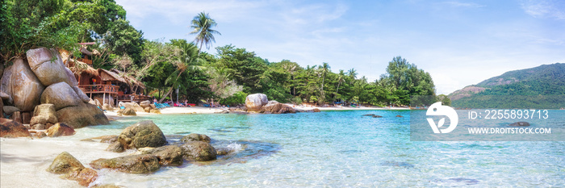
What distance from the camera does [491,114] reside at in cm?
4853

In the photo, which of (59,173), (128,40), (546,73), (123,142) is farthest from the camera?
(546,73)

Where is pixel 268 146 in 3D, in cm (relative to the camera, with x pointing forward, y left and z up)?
(1041, 48, -177)

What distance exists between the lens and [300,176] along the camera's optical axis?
6461 mm

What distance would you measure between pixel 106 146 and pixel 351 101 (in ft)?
185

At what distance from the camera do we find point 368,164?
25.7 feet

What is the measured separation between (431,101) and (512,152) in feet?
239

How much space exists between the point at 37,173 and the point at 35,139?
401 centimetres

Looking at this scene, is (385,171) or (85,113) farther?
(85,113)

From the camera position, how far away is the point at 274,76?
173 ft

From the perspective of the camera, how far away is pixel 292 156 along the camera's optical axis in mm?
8609

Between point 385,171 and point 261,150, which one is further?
point 261,150

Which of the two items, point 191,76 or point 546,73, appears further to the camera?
point 546,73

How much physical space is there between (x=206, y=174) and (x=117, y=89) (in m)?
25.7

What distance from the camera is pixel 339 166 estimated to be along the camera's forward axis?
752cm

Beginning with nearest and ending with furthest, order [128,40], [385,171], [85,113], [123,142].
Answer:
[385,171] < [123,142] < [85,113] < [128,40]

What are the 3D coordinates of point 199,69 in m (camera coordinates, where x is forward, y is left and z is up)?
(36.09, 9.69, 2.84)

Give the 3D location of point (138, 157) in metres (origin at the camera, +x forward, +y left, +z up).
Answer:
(6.30, 2.94, -1.30)

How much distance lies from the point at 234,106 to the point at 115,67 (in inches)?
644

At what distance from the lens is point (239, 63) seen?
144ft

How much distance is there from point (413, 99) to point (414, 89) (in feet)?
13.0

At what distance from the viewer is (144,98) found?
32.6 m

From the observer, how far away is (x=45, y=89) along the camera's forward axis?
12656mm
